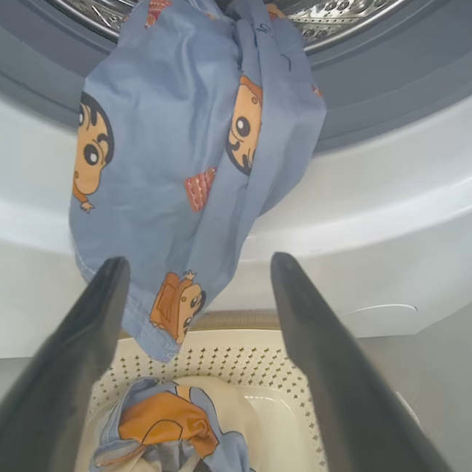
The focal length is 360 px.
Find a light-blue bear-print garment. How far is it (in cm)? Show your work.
Position in the image: (204, 112)
Opposite edges: (83, 92), (260, 214)
Size in pixels = √((260 − 83)² + (214 − 92)²) = 215 px
Real size ≈ 9.6 cm
Distance from the camera = focal length × real size / size in pixels = 360 × 9.6 / 215 = 16.1 cm
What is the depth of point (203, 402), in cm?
30.8
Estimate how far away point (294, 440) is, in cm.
36.2
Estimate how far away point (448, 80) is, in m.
0.161
